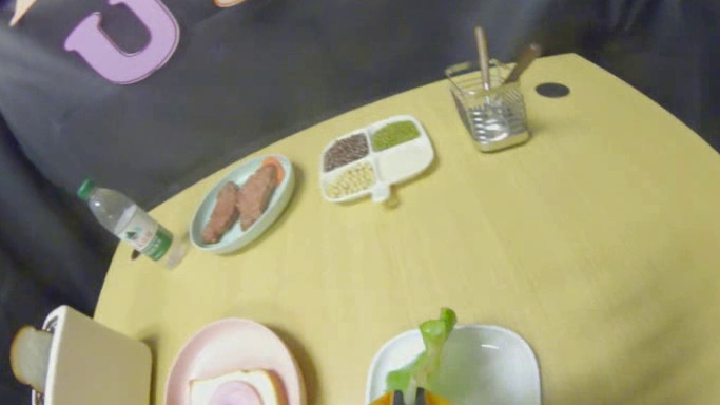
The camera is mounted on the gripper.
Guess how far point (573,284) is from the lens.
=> Its depth is about 25 cm.
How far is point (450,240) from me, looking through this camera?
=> About 35 cm.
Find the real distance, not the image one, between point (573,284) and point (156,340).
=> That's roughly 57 cm.
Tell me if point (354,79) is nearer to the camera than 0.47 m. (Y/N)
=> N
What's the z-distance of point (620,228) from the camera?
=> The camera is 27 cm from point (620,228).
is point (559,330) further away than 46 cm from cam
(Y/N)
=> N
